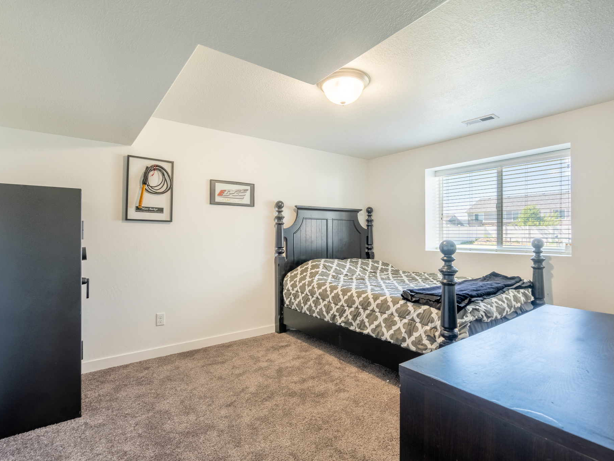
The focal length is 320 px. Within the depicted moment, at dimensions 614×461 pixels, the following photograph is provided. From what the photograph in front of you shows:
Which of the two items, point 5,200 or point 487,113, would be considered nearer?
point 5,200

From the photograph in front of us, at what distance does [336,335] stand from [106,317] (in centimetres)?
195

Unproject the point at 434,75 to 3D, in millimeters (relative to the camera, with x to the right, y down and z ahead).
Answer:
(859, -1041, 2136)

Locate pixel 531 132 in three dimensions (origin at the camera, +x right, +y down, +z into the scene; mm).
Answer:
(2110, -920, 2978)

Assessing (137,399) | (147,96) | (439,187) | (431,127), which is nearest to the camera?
(147,96)

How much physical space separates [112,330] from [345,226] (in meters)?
2.75

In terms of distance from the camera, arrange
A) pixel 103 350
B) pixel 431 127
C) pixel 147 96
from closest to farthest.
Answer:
pixel 147 96, pixel 103 350, pixel 431 127

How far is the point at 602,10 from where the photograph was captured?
5.03 ft

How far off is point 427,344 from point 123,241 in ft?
8.34

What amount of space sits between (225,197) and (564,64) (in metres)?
2.89

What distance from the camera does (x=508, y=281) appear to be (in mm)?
2586

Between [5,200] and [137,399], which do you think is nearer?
[5,200]

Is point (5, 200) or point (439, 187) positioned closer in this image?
point (5, 200)

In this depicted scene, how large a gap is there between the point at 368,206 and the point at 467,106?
6.80ft

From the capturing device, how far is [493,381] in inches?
25.0

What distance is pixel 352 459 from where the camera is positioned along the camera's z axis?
156 centimetres

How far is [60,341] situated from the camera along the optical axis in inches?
75.9

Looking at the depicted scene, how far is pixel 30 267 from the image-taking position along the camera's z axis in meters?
1.88

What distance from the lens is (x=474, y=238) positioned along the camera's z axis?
11.8 feet

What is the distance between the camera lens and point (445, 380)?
636 millimetres

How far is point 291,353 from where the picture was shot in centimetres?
294

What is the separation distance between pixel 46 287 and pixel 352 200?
338 centimetres

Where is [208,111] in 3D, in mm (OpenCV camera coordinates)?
(-853, -1032, 2786)
